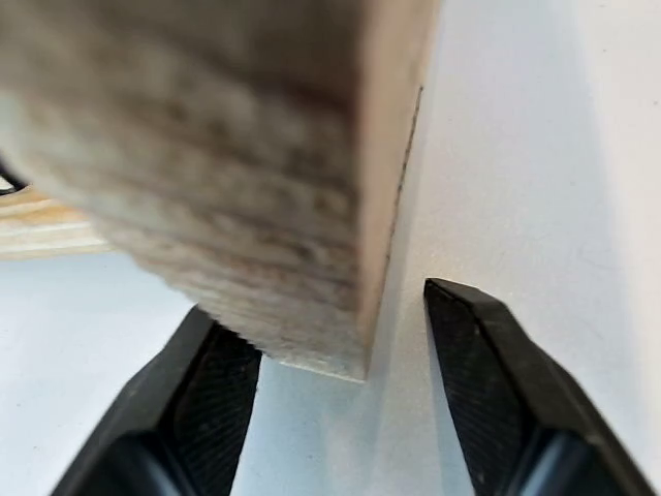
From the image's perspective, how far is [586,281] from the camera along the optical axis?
0.10m

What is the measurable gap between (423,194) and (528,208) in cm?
3.5

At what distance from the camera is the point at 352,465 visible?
8.8 centimetres

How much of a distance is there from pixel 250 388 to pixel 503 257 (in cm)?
8.7

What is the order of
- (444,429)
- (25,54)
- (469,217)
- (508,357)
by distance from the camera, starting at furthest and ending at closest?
(469,217) → (444,429) → (508,357) → (25,54)

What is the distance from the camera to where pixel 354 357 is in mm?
81

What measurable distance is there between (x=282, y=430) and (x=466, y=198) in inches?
3.82

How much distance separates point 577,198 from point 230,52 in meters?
0.12

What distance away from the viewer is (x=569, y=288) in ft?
0.32

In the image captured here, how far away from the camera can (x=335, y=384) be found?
0.09m

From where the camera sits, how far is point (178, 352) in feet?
0.20

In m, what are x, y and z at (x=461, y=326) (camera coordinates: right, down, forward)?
(0.028, 0.013, 0.074)

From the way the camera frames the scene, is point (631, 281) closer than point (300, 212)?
No

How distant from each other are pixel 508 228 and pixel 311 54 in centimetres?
9.3

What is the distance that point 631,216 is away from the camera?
0.10 meters

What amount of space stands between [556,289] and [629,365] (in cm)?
2.8

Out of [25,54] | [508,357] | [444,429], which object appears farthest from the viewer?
[444,429]

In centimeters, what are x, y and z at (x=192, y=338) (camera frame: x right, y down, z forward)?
(-3.0, 1.4, 6.3)

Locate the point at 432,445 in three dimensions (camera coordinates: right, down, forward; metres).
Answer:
(0.025, 0.049, 0.086)

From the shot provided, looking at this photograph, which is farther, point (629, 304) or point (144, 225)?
point (629, 304)

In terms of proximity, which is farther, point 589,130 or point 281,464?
point 589,130

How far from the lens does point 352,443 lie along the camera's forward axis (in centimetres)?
8.9

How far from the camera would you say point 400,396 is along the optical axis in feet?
0.30
